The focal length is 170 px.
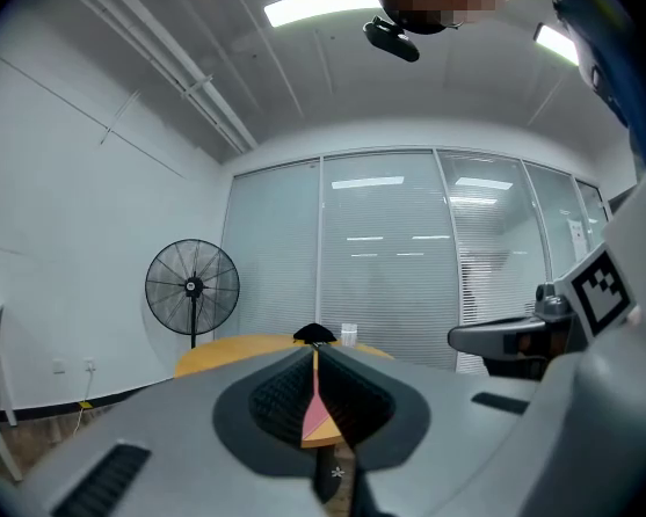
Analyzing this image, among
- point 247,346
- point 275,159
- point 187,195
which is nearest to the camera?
point 247,346

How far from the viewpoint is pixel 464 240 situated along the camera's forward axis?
114.5 cm

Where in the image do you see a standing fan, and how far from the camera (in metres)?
(191, 289), 1.131 metres

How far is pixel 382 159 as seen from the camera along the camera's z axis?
1.43 metres

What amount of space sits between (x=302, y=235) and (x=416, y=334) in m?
1.16

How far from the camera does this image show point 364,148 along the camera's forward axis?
1460mm

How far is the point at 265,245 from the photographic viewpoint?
150.0 centimetres

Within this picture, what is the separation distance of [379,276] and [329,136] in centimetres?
145.7

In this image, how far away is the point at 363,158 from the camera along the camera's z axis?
1.47 meters

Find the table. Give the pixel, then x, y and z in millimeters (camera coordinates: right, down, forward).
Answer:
(231,356), at (-397, 430, 643)

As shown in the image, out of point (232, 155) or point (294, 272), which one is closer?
point (294, 272)

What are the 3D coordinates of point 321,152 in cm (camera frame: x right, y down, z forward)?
(-0.1, -103.3, 155.8)

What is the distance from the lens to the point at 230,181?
5.708 feet

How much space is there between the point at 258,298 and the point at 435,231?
1533 mm

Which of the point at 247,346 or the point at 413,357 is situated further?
the point at 413,357

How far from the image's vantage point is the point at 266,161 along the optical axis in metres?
1.68

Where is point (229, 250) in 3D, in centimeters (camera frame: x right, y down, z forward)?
(-91.5, -7.8, 157.1)

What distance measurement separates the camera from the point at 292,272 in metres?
1.40

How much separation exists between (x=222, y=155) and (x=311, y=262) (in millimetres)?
1822
